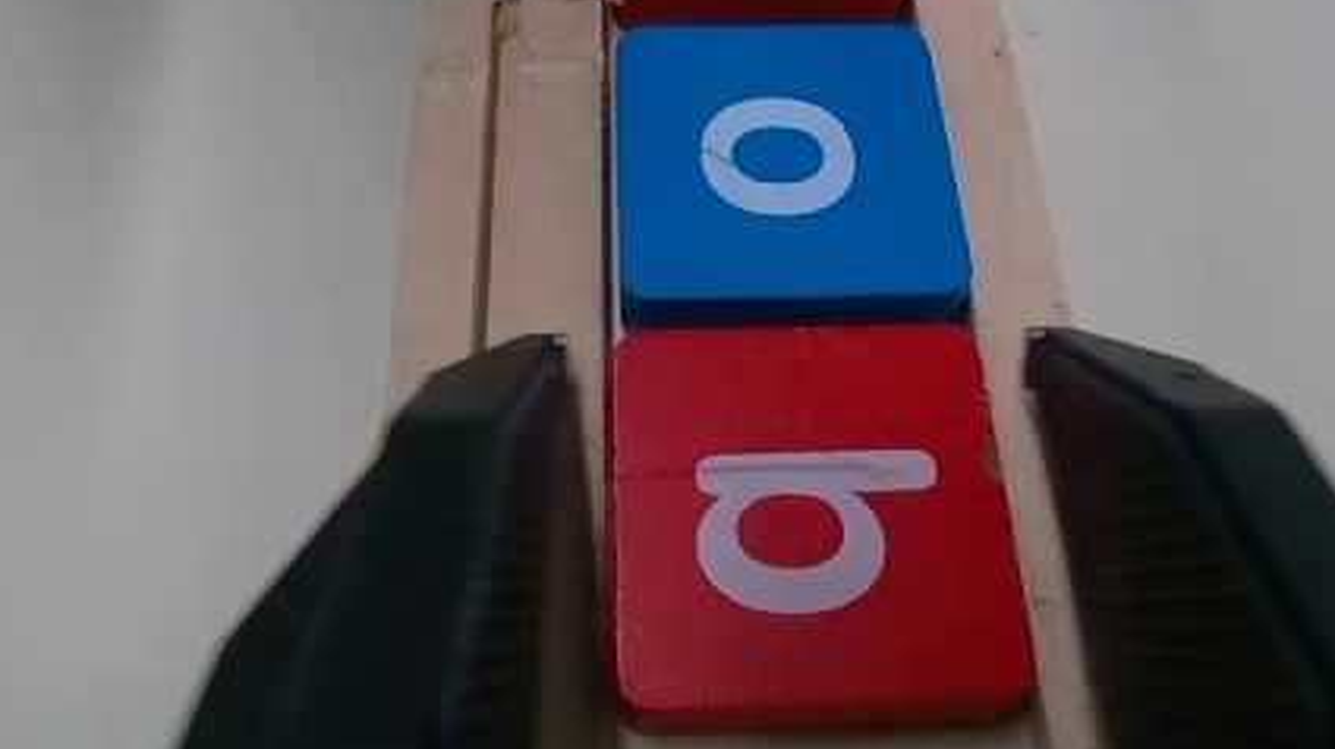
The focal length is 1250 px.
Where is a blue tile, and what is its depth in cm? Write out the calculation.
Pixel: (788, 193)
Edge pixels: (617, 178), (951, 170)
Apparent size = sqrt((951 - 617)^2 + (178 - 170)^2) = 334 px
Physical size: about 2.9 cm
Distance = focal length * physical size / apparent size = 1250 * 2.9 / 334 = 10.9 cm
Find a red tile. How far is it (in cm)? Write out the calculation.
Pixel: (807, 508)
Edge pixels: (815, 328), (824, 725)
Apparent size = sqrt((824 - 815)^2 + (725 - 328)^2) = 397 px
Physical size: about 3.0 cm
Distance = focal length * physical size / apparent size = 1250 * 3.0 / 397 = 9.4 cm
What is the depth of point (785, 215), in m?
0.104
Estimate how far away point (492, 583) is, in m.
0.073
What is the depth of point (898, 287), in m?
0.100
